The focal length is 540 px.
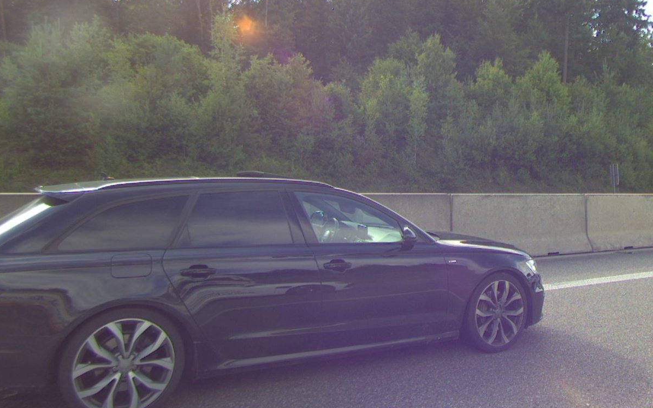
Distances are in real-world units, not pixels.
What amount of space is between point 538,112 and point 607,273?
1336 inches

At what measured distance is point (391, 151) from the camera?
34536mm

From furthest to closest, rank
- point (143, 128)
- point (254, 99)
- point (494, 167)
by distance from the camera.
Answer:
point (494, 167)
point (254, 99)
point (143, 128)

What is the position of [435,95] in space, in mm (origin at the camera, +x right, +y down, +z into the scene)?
(8497, -8073, 40648)

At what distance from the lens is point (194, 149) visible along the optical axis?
29246 mm

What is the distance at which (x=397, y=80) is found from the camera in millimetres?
37021

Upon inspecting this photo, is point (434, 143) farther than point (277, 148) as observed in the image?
Yes

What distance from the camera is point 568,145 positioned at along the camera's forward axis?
130 ft

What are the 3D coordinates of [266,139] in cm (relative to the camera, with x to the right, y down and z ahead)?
(-346, -373, 3249)

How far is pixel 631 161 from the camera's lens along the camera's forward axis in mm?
43450

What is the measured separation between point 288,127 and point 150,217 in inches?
1150

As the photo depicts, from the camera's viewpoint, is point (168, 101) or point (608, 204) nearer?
point (608, 204)

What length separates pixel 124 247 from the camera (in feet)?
11.4

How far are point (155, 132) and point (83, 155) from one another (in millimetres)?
3416

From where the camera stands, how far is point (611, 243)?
10.9 meters

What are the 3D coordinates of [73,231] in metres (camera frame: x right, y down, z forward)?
(-1.55, 0.15, 3.57)

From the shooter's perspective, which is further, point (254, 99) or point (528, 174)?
point (528, 174)

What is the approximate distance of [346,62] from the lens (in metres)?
55.3

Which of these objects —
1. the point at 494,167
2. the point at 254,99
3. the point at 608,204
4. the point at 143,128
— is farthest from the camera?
the point at 494,167

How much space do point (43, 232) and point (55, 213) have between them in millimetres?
308

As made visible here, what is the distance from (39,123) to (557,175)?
33683 mm

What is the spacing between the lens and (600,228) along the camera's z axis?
11.0 metres

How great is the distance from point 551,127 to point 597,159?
21.5ft
